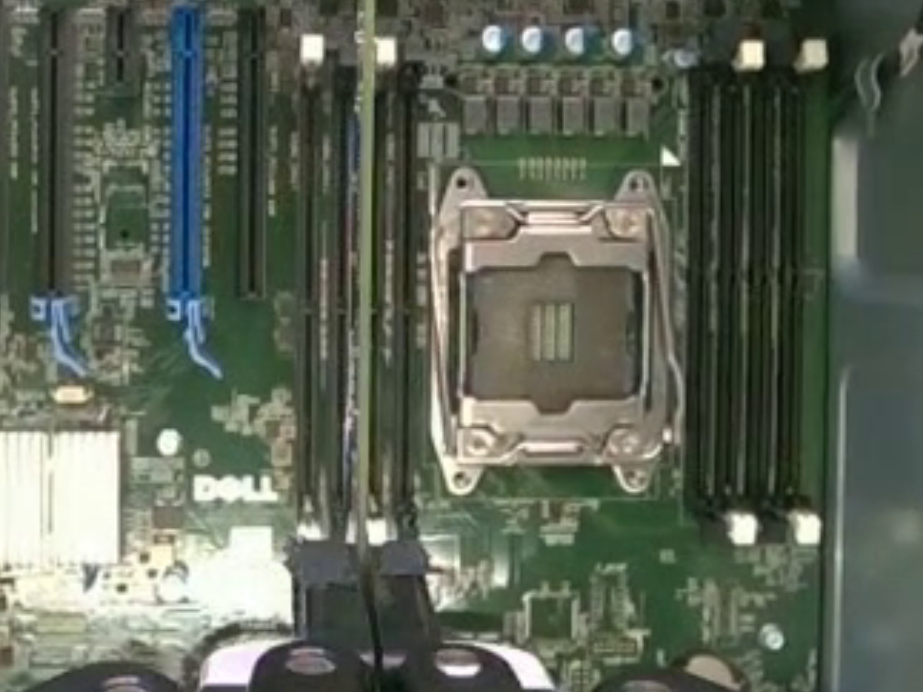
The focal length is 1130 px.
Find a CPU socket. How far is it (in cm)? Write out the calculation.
Position in the image: (552, 361)
Endpoints: (552, 202), (556, 465)
Span in pixels = sqrt((556 - 552)^2 + (465 - 202)^2) = 263 px
Real span: about 8.3 cm
Distance from the camera = focal length * real span / span in pixels = 1130 * 8.3 / 263 = 35.7 cm
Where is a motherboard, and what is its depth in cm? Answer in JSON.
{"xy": [318, 204], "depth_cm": 35.7}
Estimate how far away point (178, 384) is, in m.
0.357
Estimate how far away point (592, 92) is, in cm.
36.0
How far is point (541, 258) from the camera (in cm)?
35.7
